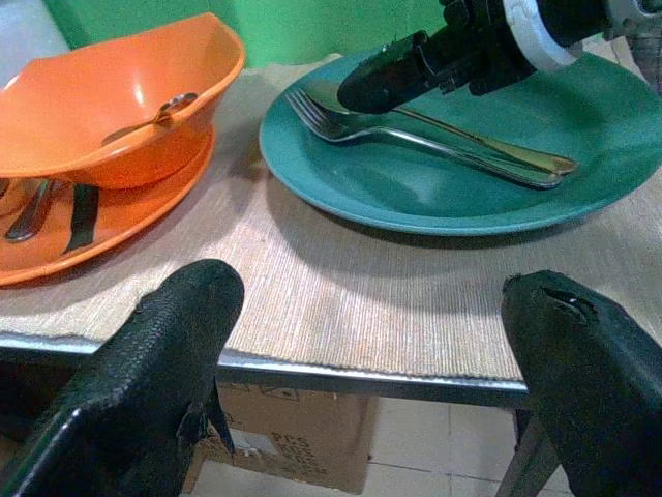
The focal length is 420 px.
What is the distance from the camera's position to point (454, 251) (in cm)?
20.5

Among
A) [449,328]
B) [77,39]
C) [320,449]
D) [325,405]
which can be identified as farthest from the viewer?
[320,449]

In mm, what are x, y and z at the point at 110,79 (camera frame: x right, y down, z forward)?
(-166, -124, 309)

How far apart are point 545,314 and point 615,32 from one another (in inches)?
5.60

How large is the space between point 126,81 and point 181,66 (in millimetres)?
47

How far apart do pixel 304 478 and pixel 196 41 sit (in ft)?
2.388

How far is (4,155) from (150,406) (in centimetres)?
26.4

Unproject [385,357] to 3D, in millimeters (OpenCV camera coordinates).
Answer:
(21, 45, 173)

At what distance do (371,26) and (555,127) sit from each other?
0.194m

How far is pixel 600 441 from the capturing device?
66mm

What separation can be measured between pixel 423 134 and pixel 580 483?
0.729 ft

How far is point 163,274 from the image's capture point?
0.220m

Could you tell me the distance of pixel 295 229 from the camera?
0.230 m

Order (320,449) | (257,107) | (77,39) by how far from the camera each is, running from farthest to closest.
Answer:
(320,449) > (77,39) > (257,107)

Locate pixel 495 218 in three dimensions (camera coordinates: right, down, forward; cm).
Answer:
(6.7, -1.2, 17.5)

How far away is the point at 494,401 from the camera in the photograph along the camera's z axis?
16.0 centimetres

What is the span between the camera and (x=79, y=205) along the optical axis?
0.257m

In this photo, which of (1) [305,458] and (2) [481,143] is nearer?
(2) [481,143]

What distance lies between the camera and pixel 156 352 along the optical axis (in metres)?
0.063

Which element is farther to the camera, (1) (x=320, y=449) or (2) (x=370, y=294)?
(1) (x=320, y=449)

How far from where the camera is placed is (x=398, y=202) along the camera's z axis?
0.233 meters

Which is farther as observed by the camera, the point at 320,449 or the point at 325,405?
the point at 320,449

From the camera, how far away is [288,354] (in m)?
0.179
